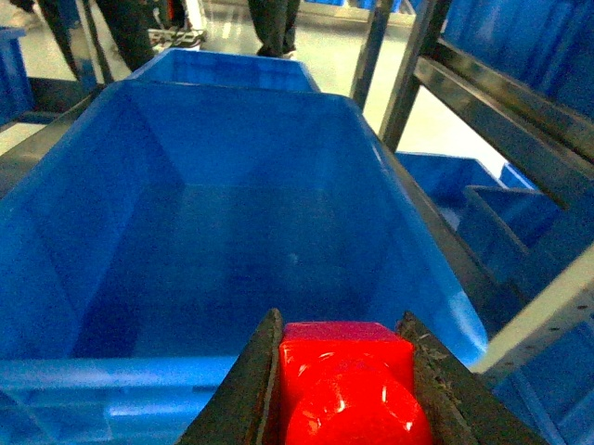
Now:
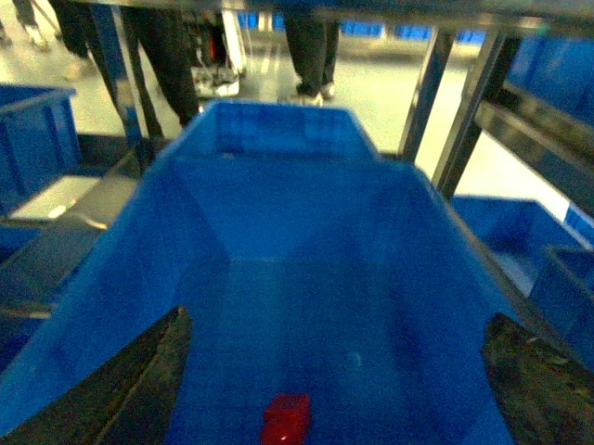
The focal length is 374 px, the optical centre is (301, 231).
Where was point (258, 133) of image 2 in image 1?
[214, 82]
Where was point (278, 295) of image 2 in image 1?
[228, 212]
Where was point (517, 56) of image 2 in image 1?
[451, 13]
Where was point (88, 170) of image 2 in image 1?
[40, 116]
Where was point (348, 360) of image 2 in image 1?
[286, 258]
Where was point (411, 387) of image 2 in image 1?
[338, 277]
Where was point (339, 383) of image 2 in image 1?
[277, 274]
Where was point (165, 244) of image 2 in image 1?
[122, 157]
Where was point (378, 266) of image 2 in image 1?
[318, 191]
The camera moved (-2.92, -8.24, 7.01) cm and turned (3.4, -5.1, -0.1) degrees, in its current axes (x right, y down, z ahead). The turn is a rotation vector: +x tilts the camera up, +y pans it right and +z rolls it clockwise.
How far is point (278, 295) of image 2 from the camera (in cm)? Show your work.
Match in image 1: (228, 212)
Lens distortion: small
With the camera's turn undone = (228, 212) rotated by (-3.4, 5.1, 0.1) degrees = (262, 234)
Parallax in y = 234 - 295 = -61 px
Pixels from centre = 234 - 231 = 3 px
Depth = (focal length × move down - pixels from centre × move ahead) / parallax = (374 × (-8.24) - 3 × 7.01) / (-61) = (-3081.76 - 21.03) / (-61) = -3102.79 / (-61) = 50.9 cm
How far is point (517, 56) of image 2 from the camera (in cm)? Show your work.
Match in image 1: (451, 13)
Lens distortion: small
With the camera's turn undone = (451, 13) rotated by (-3.4, 5.1, 0.1) degrees = (486, 34)
Parallax in x = 486 - 517 = -31 px
Pixels from centre = 486 - 301 = 185 px
Depth = (focal length × move right - pixels from centre × move ahead) / parallax = (374 × (-2.92) - 185 × 7.01) / (-31) = (-1092.08 - 1296.85) / (-31) = -2388.93 / (-31) = 77.1 cm
